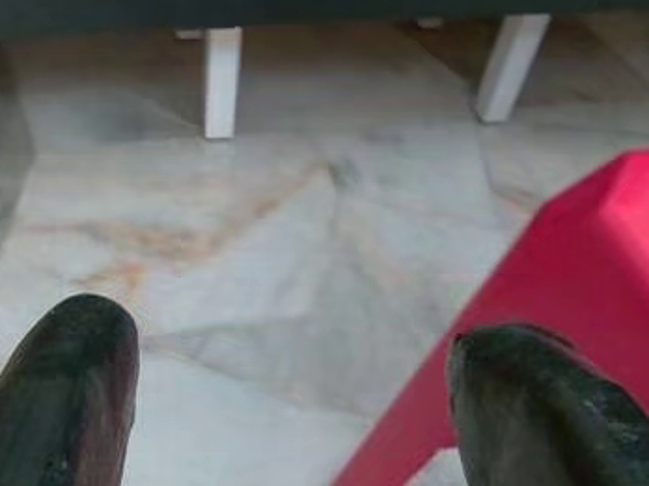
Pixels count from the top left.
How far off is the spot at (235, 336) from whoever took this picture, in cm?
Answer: About 80.1 cm
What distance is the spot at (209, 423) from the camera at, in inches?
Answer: About 28.5 in
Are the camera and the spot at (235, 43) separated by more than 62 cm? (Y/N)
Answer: Y
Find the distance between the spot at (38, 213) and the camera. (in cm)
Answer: About 86.8 cm
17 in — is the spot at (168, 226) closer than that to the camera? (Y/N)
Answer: N
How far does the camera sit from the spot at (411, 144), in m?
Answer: About 1.071 m
